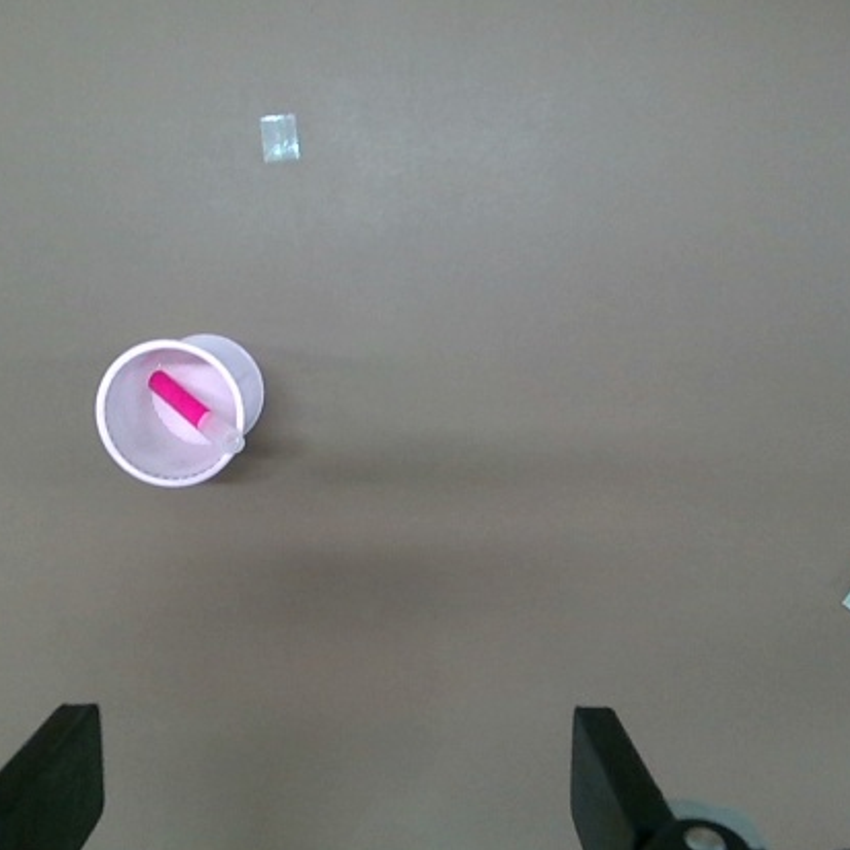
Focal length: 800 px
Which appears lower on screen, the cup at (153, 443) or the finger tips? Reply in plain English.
In the image, the finger tips appear lower than the cup at (153, 443).
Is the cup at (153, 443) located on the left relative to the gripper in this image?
yes
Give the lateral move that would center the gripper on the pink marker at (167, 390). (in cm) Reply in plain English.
The TCP must translate sideways to align with the pink marker at (167, 390), by 14.4 cm to the left.
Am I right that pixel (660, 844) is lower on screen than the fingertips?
Yes.
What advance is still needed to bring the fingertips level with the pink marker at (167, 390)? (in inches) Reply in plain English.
Moving straight along its axis, the tool tip reaches the level of the pink marker at (167, 390) after 15.4 in.
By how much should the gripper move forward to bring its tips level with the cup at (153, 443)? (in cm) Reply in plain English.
Along the tool axis, the cup at (153, 443) sits beyond the tool tip by 37.2 cm.
